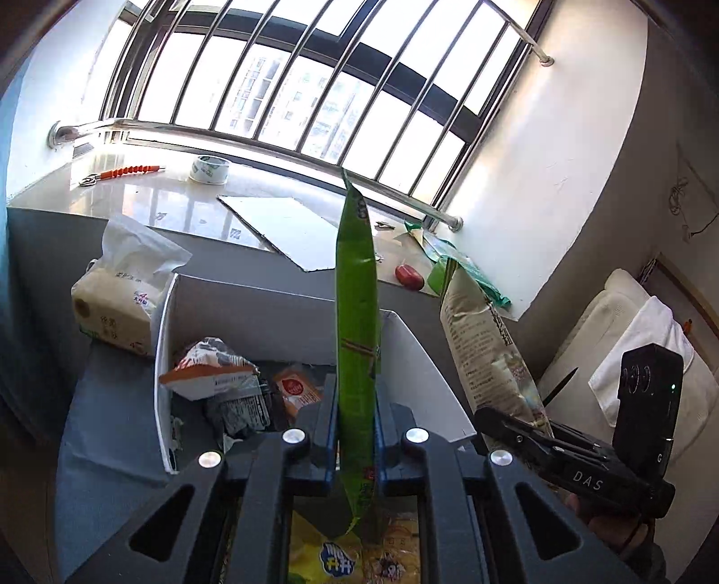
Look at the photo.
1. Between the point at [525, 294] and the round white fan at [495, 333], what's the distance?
No round white fan visible
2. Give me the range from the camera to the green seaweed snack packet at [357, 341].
~96 millimetres
